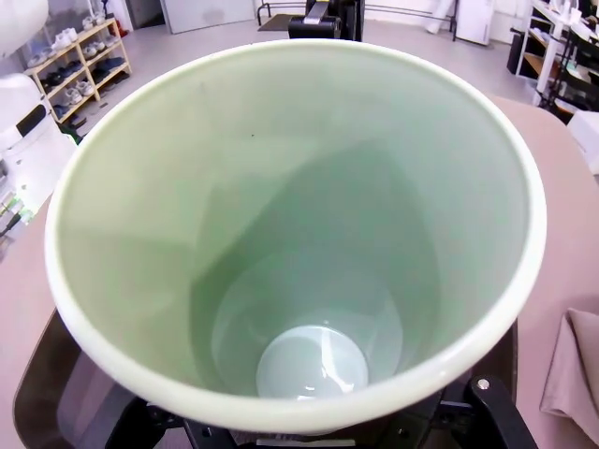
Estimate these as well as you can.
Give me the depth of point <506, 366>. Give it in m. 0.152 m
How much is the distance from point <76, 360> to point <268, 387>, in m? 0.142 m
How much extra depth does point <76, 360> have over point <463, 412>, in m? 0.102 m
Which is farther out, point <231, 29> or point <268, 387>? Point <231, 29>
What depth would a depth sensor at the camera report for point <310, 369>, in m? 0.165 m
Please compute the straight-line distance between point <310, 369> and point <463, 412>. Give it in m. 0.093 m
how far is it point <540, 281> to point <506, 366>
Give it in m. 0.091 m
